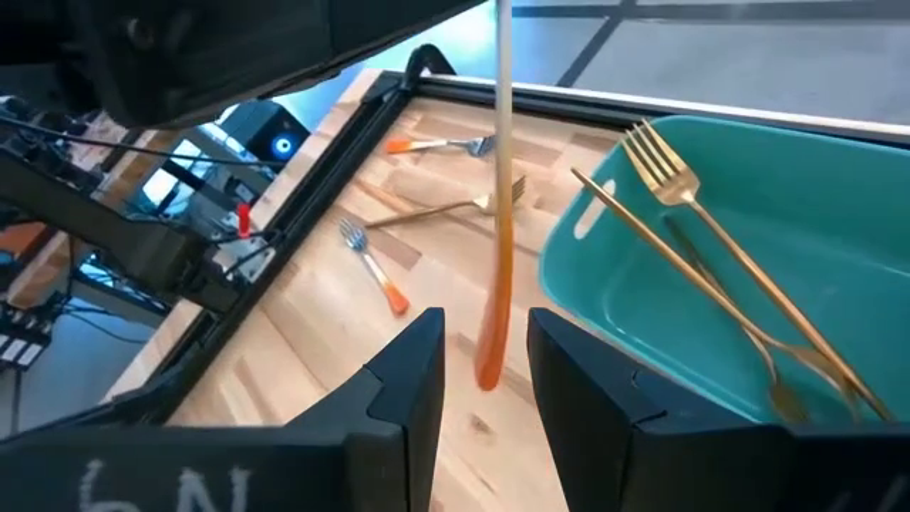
<question>A robot must accept the correct claim about distance to the camera. Which does it accept: the gold fork at pixel 485,204 is nearer or the handle at pixel 765,283 is nearer?</question>
<answer>the handle is nearer</answer>
<question>If a flash went off at the camera, which object would its light reach first, the handle at pixel 765,283 or the gold fork at pixel 485,204?</question>
<answer>the handle</answer>
<question>If the gold fork at pixel 485,204 were shoved straight away from the handle at pixel 765,283, which way would it slide in the camera's view, left or right?</question>
<answer>left</answer>
